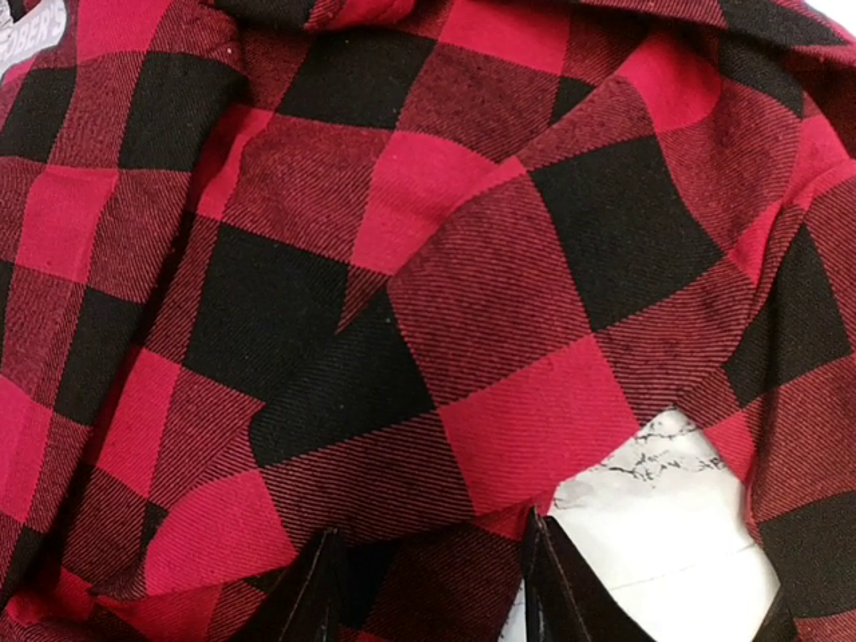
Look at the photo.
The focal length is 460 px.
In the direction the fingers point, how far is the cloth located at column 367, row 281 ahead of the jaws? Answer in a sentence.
The cloth located at column 367, row 281 lies ahead of the gripper tips, along the gripper axis, by 0.041 m.
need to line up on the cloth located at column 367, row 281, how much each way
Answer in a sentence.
Aligning the claw with the cloth located at column 367, row 281 in the end effector's frame takes 0.013 m left and 0.047 m up.
